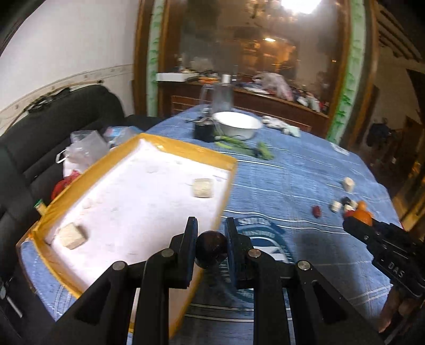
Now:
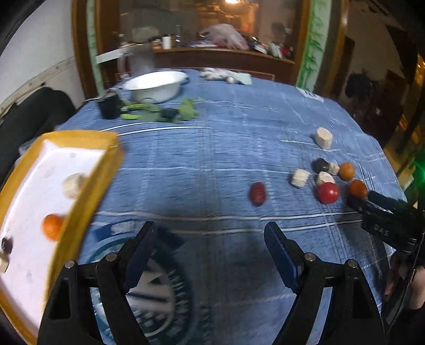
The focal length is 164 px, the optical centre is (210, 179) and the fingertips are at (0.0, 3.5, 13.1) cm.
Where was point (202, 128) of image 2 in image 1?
[283, 168]
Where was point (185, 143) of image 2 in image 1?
[273, 176]
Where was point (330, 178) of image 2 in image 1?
[352, 208]
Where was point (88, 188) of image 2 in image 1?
[225, 192]
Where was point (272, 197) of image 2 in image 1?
[322, 215]
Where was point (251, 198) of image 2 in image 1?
[313, 214]
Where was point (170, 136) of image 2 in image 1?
[263, 169]
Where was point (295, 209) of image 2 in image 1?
[333, 222]
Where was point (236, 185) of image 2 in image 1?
[304, 206]
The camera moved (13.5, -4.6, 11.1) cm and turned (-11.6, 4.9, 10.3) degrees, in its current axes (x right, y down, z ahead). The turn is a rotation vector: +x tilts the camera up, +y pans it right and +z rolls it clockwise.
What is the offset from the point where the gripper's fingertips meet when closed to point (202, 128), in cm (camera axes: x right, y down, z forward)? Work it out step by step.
Match in image 1: (283, 168)
Lens distortion: too large to triangulate
Depth by eye ~ 23.9 cm
Right of the camera ~ -1.3 cm
Down from the camera ~ -7.7 cm
From the fingertips = (right, down, depth) - fingertips = (-1.3, -7.7, 23.9) - (0.0, 3.5, 13.1) = (-1.3, -11.2, 10.8) cm
Would closing now pinch that exact spot? no
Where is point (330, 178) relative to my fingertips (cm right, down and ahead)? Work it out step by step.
Match in image 1: (352, 208)
Lens distortion: too large to triangulate
Depth by eye ~ 19.2 cm
Right of the camera ~ 17.4 cm
Down from the camera ~ -0.2 cm
From the fingertips = (right, down, depth) - fingertips = (17.4, -0.2, 19.2) - (0.0, 3.5, 13.1) = (17.4, -3.7, 6.1) cm
Would closing now pinch that exact spot? no
